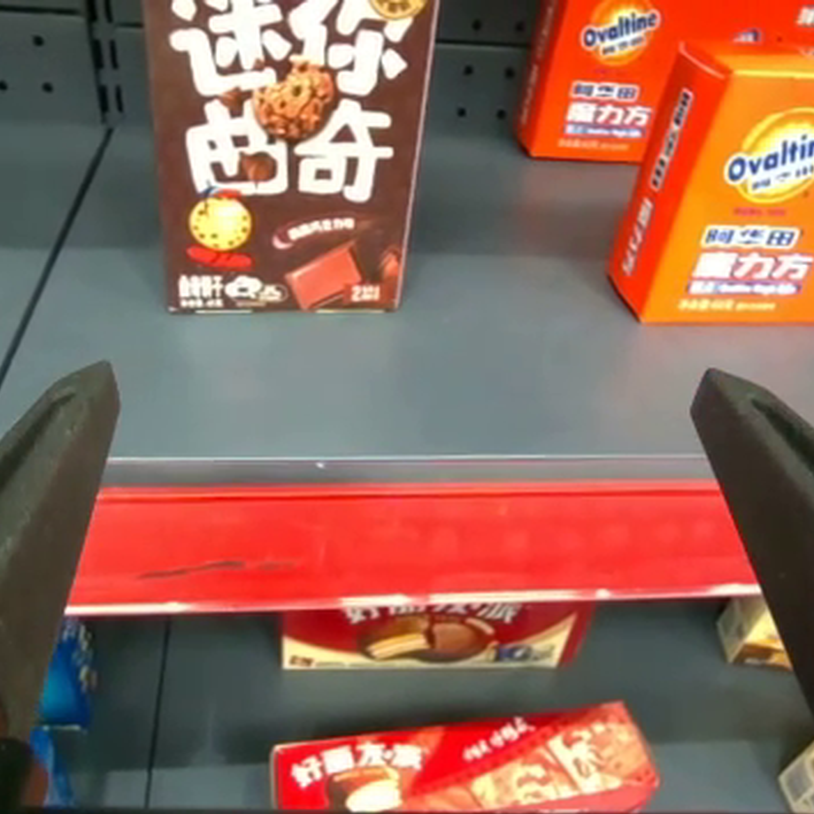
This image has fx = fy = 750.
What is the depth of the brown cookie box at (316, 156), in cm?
27.1
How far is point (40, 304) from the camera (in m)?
0.296
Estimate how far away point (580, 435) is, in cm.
25.6
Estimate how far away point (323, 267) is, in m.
0.297
